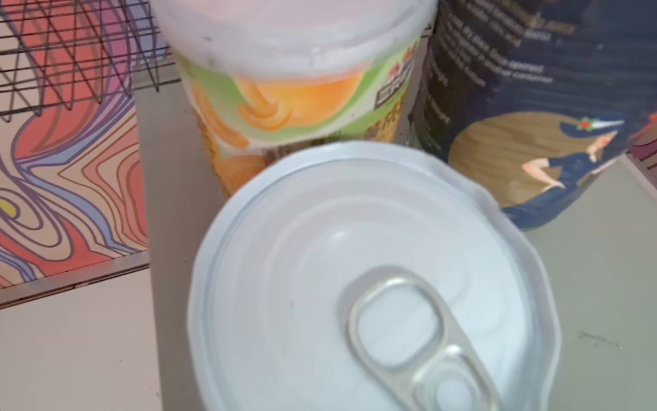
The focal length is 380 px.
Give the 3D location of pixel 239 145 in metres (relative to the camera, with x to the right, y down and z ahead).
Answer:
(-0.026, -0.016, 0.109)

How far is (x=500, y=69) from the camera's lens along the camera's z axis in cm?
10.8

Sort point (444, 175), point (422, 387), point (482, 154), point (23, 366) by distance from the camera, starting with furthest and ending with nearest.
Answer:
point (23, 366) > point (482, 154) > point (444, 175) > point (422, 387)

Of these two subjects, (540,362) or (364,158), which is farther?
(364,158)

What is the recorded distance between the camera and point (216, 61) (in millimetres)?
85

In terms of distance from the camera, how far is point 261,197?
0.292 ft

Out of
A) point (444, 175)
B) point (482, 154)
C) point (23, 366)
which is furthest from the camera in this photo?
point (23, 366)

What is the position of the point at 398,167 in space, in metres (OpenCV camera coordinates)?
(0.017, -0.009, 0.095)

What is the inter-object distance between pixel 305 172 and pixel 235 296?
0.033 m

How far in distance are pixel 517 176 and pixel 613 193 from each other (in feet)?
0.229

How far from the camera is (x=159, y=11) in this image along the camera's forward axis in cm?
8.8

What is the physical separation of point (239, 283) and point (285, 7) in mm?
58

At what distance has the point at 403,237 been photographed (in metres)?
0.086

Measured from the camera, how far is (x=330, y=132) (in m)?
0.103

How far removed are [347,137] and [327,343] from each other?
2.20 inches

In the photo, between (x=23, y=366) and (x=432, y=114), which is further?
(x=23, y=366)

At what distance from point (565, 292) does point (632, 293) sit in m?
0.024

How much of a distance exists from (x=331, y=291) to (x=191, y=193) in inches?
4.22

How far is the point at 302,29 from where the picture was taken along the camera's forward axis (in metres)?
0.084

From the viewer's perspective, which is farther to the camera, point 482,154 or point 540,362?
point 482,154

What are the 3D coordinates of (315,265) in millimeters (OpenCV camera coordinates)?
(-3, 12, 82)

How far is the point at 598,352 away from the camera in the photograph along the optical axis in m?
0.134

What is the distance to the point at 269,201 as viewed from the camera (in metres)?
0.089
